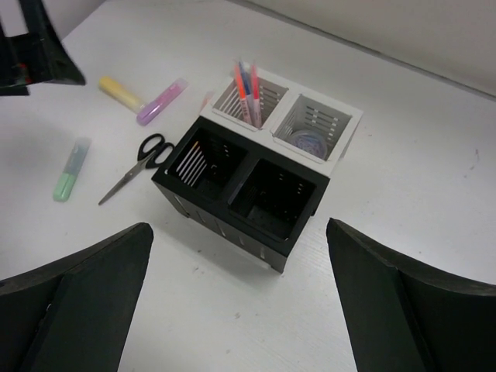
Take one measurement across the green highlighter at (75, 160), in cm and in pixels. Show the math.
Actual size ≈ 12.3 cm
Edges: (58, 201), (85, 138)
Size in the image = √((85 - 58)² + (201 - 138)²) = 69 px
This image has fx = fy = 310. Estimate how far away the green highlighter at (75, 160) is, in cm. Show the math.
Depth = focal length · actual size / size in the image = 310 · 12.3 / 69 = 55.3 cm
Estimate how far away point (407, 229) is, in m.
0.46
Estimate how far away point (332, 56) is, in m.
0.60
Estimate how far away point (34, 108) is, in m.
0.59
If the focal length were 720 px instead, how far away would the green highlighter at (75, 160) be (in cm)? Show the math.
Depth = focal length · actual size / size in the image = 720 · 12.3 / 69 = 128.3 cm
